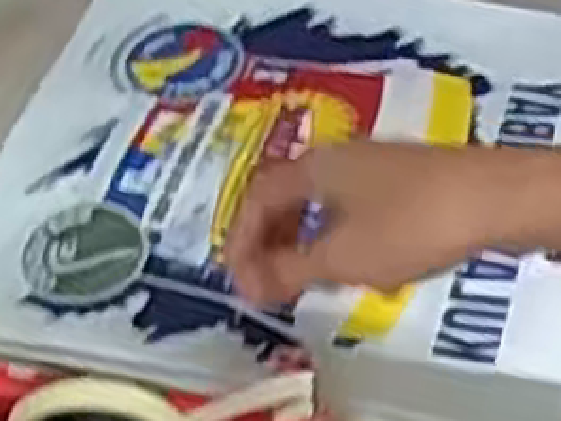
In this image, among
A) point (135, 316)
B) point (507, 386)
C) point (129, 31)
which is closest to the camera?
point (507, 386)

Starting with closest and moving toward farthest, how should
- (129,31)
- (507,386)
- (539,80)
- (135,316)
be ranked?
(507,386) → (135,316) → (539,80) → (129,31)

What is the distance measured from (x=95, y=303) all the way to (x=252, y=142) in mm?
151

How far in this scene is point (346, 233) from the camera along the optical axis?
21.58 inches

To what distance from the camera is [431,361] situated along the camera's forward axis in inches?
28.80

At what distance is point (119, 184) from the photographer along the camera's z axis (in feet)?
2.776

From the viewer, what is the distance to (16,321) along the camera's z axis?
2.544ft

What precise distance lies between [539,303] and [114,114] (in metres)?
0.322

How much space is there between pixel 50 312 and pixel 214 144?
0.157 meters

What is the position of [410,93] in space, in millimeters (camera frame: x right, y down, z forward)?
(86, -77, 887)

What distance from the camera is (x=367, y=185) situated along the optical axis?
547mm

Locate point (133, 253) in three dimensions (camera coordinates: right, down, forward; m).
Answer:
(-0.088, 0.026, 0.809)

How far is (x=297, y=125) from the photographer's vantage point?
0.867 meters

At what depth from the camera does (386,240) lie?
54.3 cm

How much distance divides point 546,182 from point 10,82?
1.899 ft

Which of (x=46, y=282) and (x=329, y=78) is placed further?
(x=329, y=78)

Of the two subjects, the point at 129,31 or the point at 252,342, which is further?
the point at 129,31

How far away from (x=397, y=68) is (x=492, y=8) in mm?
78

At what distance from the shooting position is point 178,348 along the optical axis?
0.748 m

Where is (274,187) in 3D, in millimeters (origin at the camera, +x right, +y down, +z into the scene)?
(-2, -10, 573)

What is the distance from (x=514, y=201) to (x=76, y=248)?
0.367 meters

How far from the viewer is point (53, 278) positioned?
0.801 metres
